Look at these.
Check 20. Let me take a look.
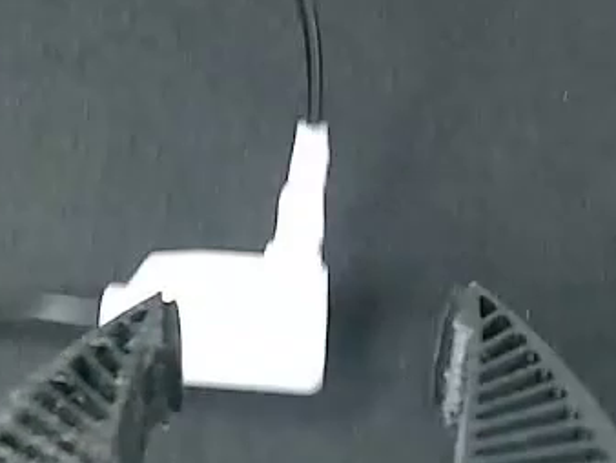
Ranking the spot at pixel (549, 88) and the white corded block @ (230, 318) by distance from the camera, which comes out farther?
spot at pixel (549, 88)

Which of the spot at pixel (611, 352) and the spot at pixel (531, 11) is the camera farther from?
spot at pixel (531, 11)

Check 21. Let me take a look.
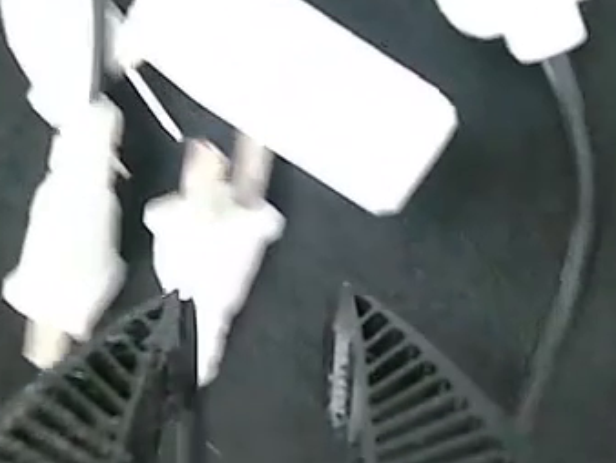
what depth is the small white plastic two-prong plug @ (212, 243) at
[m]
0.15

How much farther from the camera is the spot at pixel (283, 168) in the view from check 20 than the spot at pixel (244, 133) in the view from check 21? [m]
0.09

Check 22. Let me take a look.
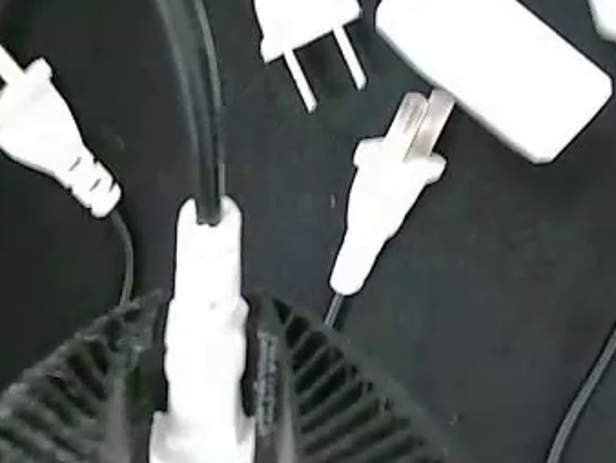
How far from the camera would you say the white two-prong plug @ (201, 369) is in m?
0.12

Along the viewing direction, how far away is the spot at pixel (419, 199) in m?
0.21

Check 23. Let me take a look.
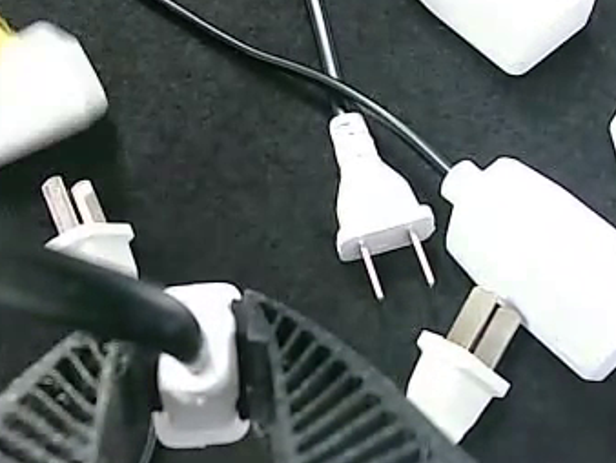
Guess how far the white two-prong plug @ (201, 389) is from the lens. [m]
0.12

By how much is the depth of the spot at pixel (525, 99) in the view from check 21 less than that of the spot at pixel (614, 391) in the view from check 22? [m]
0.07

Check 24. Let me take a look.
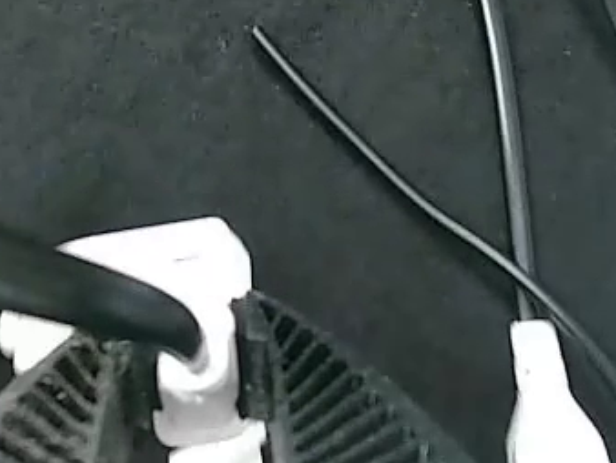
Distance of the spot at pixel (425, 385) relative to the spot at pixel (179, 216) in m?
0.07

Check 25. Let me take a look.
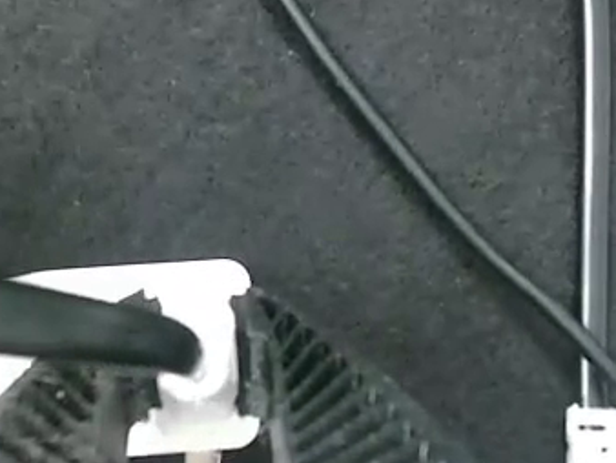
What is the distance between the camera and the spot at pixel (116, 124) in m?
0.15

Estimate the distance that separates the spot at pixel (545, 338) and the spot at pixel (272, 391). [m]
0.06

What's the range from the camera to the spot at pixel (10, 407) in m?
0.10

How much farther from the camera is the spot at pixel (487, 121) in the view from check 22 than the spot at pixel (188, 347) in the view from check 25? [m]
0.08

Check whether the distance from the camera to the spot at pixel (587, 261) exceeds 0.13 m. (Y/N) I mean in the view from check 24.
Y

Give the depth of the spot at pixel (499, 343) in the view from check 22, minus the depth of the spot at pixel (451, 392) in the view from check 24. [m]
0.03

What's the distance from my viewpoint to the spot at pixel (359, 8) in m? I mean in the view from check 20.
0.25

